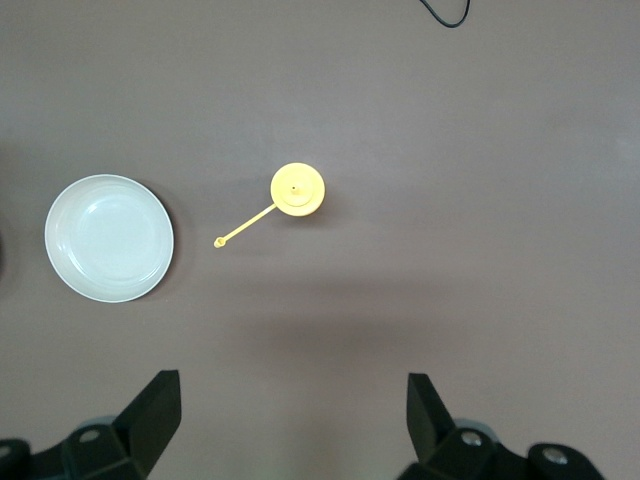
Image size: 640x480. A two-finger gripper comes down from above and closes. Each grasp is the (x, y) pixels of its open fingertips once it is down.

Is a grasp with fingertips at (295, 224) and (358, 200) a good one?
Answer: No

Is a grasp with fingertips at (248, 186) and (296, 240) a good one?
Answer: No

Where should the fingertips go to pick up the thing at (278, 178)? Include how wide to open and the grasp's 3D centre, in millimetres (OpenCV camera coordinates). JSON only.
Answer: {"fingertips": [[284, 220], [314, 160]], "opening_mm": 81, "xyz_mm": [-28, -62, 472]}

